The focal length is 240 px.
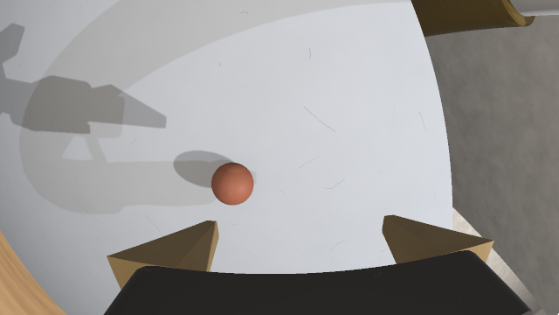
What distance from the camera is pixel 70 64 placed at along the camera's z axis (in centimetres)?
19.8

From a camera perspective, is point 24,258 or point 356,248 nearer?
point 356,248

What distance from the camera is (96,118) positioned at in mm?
221

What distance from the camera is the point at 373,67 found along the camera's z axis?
202mm

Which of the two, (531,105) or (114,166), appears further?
(531,105)

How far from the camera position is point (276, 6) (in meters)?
0.185

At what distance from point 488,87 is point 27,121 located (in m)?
0.865

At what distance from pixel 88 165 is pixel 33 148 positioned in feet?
0.447

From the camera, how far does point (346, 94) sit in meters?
0.212

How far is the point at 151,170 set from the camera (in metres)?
0.242

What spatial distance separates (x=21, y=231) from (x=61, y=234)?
0.661ft

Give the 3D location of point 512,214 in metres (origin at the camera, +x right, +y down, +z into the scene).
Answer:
(0.586, 0.144, 0.400)

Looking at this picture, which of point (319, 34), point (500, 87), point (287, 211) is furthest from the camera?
point (500, 87)

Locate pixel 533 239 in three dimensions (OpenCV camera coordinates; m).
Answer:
(0.591, 0.190, 0.319)

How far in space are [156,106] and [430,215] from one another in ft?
1.103

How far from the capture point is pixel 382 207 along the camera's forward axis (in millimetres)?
253

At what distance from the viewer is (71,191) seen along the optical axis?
10.13 inches

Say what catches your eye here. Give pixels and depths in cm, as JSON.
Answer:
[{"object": "ball", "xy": [232, 184], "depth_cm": 20.3}]
